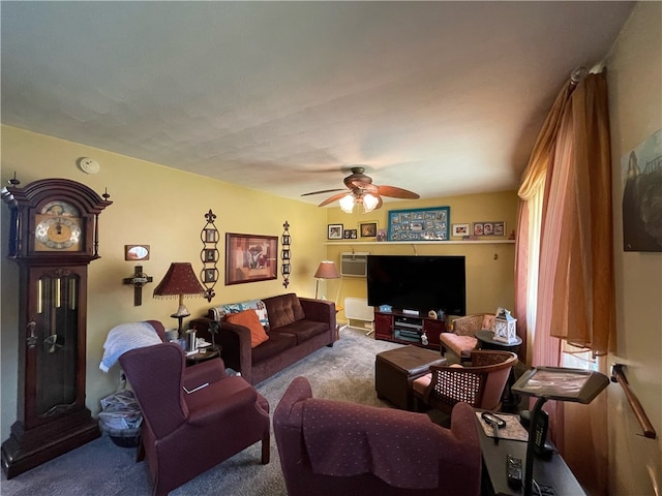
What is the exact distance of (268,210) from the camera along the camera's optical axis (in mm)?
4289

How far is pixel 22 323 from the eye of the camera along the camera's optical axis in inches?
75.0

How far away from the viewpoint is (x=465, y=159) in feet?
8.65

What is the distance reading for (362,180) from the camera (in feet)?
8.91

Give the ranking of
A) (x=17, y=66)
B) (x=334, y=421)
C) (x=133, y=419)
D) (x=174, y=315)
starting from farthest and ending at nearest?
(x=174, y=315) > (x=133, y=419) > (x=17, y=66) > (x=334, y=421)

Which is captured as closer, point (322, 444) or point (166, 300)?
point (322, 444)

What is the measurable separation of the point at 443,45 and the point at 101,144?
2.70 m

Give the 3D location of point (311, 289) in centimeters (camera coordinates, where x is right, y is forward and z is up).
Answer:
(-38, 529, -83)

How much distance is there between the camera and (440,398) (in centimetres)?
225

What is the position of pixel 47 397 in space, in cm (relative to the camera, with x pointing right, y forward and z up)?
(-212, 199, -112)

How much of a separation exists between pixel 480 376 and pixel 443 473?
1.22 m

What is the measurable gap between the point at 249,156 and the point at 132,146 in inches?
38.6

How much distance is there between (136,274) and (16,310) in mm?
796

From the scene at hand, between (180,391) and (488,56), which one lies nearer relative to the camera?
(488,56)

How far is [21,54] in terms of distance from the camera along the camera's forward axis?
123 cm

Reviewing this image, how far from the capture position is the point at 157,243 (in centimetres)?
285

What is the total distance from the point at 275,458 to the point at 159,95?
2.57 meters

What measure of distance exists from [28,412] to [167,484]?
4.02 ft

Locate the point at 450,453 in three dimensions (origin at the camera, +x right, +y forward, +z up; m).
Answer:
(0.46, 1.03, -0.79)

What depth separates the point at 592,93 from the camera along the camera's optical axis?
1238mm

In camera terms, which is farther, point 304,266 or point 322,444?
point 304,266

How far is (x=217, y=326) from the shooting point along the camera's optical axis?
2.77m

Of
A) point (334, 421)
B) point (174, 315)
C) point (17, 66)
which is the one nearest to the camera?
point (334, 421)
